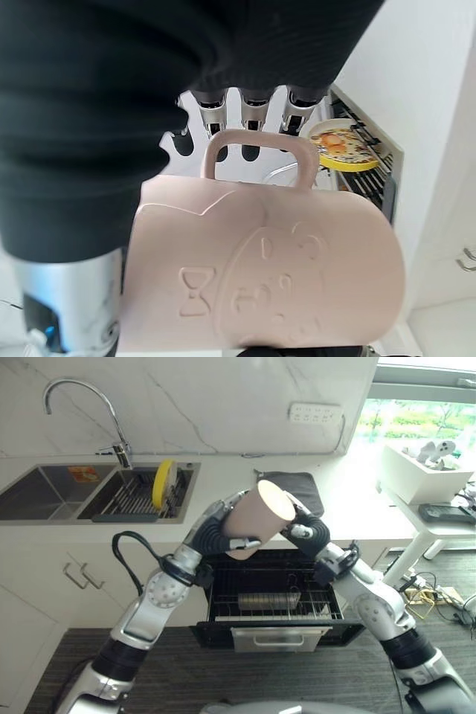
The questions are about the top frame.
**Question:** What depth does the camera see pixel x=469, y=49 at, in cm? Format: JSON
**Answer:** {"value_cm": 20.4}

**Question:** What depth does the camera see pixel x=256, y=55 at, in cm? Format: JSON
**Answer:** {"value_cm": 7.0}

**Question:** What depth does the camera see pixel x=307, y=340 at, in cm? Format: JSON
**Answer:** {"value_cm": 13.0}

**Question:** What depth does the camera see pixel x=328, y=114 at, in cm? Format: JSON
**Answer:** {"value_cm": 69.7}

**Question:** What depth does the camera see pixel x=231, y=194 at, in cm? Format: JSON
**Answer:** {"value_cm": 11.8}

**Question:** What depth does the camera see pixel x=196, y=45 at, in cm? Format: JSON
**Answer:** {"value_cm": 5.6}

